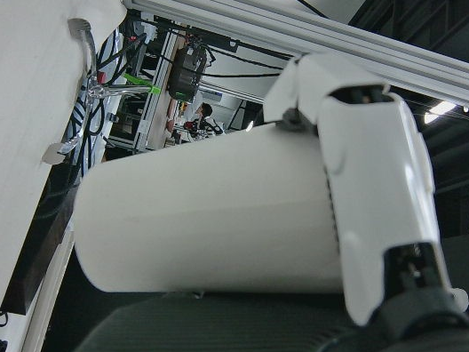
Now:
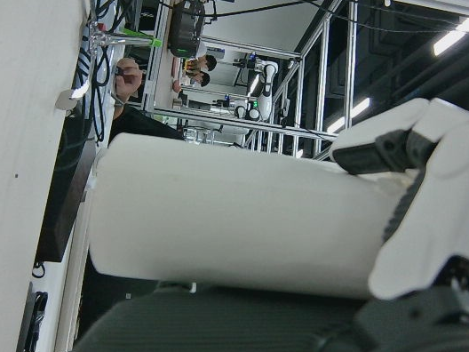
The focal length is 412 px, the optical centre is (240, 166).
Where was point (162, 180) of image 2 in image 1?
hidden
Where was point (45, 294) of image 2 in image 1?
[5, 343]
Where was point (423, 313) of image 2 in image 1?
on the gripper
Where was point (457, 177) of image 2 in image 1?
moved
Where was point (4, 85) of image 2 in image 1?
out of view
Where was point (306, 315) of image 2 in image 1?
on the gripper
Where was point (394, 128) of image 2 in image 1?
moved
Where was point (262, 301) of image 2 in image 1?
on the gripper
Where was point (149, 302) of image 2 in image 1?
on the gripper
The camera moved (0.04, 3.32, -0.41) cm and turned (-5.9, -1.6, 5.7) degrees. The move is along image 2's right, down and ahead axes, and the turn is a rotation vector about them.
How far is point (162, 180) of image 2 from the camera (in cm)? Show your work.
Match in image 1: hidden, so can't triangulate
Depth ≈ 11.7 cm
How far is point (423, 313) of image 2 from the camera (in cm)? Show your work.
Match in image 1: it moves with the camera, so can't triangulate
Depth ≈ 7.8 cm
